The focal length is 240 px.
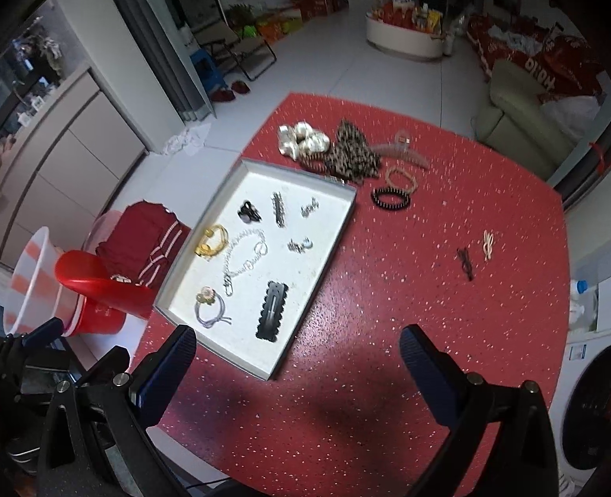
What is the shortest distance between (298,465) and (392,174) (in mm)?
483

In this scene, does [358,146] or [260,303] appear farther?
[358,146]

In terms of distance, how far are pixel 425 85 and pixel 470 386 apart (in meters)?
2.03

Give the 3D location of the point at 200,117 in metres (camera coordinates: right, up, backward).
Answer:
(-0.709, 0.910, -1.370)

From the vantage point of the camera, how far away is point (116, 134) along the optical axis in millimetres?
1012

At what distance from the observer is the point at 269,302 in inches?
12.67

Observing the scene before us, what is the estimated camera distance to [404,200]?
14.32 inches

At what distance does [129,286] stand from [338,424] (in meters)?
0.66

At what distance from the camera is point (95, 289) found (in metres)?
0.46

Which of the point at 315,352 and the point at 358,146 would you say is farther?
the point at 358,146

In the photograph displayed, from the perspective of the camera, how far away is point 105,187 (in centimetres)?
109.6

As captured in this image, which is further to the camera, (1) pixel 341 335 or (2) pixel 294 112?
(2) pixel 294 112

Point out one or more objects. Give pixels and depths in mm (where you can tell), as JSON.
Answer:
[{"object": "cream scrunchie", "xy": [304, 141], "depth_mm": 412}, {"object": "black beaded bracelet", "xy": [391, 198]}, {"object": "leopard-print scrunchie", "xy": [353, 155], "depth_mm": 373}, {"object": "beige hair tie", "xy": [400, 179]}]

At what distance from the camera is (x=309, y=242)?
0.35 metres

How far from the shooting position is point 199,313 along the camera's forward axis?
0.33 meters

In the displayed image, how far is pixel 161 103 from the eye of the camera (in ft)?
3.69

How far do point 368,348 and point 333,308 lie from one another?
2.86 inches

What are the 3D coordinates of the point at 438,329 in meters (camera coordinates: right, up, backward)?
(0.188, -0.111, -0.289)
